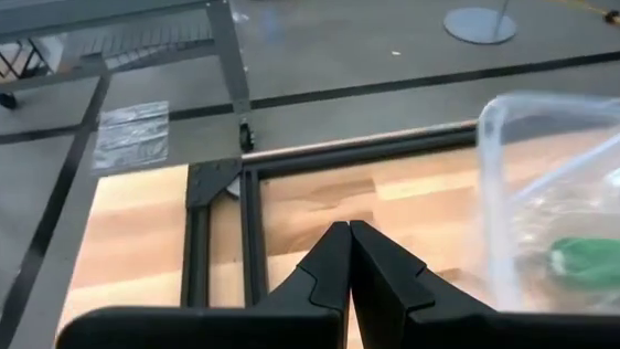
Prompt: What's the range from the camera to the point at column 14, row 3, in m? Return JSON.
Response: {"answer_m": 1.056}

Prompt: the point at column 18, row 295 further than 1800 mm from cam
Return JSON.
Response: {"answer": false}

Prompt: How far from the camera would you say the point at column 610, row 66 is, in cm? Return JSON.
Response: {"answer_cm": 181.4}

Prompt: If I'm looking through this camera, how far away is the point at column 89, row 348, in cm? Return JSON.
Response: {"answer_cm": 3.5}

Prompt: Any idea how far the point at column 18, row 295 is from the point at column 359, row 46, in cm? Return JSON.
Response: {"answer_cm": 195.5}

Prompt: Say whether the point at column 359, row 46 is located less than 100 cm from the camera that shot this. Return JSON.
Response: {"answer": false}

